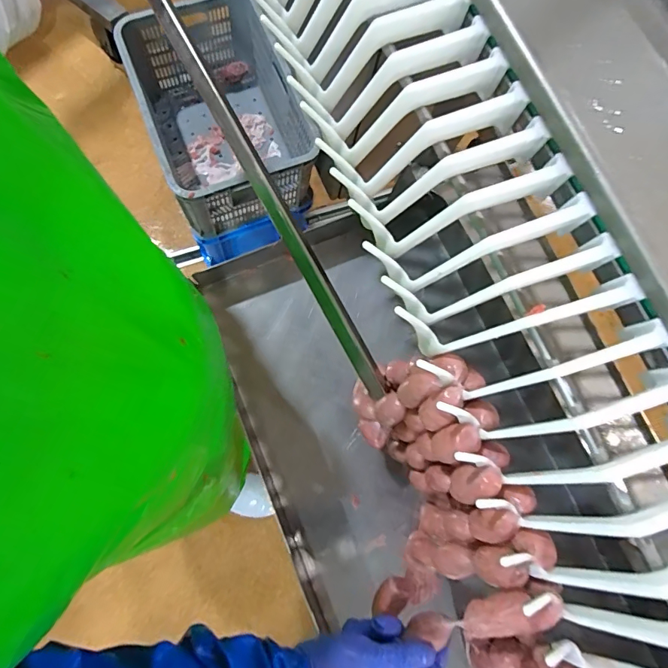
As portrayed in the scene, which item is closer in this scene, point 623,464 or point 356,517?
point 623,464

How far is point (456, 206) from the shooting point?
39.4 centimetres

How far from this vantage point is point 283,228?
0.550m

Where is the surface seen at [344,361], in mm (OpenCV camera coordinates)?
(14, 41, 728)

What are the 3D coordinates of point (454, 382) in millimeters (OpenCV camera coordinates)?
(111, 43, 438)

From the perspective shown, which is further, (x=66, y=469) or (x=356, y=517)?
(x=356, y=517)

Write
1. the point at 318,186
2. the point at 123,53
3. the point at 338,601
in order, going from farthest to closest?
1. the point at 318,186
2. the point at 123,53
3. the point at 338,601

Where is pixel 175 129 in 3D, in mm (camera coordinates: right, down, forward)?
(-456, -587, 1197)

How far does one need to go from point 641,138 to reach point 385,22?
0.801 ft

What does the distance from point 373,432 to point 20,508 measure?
0.430 metres

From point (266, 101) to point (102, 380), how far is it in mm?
1200

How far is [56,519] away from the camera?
21.3 centimetres

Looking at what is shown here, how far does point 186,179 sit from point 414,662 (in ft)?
3.749

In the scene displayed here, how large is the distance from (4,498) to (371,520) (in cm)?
56.9

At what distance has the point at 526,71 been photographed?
0.387 metres

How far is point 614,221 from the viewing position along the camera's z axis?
368 millimetres

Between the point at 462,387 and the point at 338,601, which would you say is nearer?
the point at 462,387

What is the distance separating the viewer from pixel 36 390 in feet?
0.697

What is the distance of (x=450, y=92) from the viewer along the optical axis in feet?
1.346

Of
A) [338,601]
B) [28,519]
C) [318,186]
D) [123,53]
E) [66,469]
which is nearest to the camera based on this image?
[28,519]

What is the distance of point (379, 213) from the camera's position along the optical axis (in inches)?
17.74

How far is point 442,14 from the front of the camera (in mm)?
414

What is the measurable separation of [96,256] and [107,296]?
2.6cm
